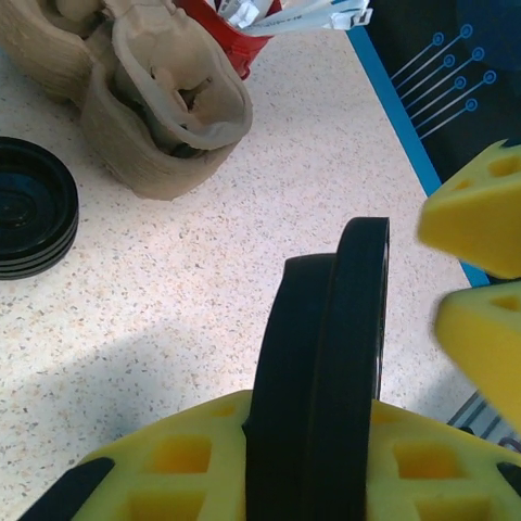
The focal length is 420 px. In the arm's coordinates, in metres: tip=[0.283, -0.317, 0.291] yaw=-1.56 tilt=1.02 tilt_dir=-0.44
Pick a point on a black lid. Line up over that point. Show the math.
Black lid: at (14, 201)
Where the gripper would land: (83, 429)
Gap right in the picture ≈ -0.079 m
Gap up in the picture ≈ 0.145 m
Picture right, in the arm's axes = (cos(yaw), sin(yaw)) = (cos(-1.56), sin(-1.56)) = (0.011, -1.000)
Picture up, in the arm's axes = (-sin(yaw), cos(yaw)) = (1.000, 0.011)
Move = gap right × picture right + gap up × picture up = -0.079 × (0.011, -1.000) + 0.145 × (1.000, 0.011) = (0.144, 0.081) m
New position = tip + move = (0.283, -0.317) + (0.144, 0.081) = (0.427, -0.236) m
Distance to move = √(0.144² + 0.081²) = 0.165 m
Lined up already (within 0.02 m)? 0.165 ≥ 0.02, so no
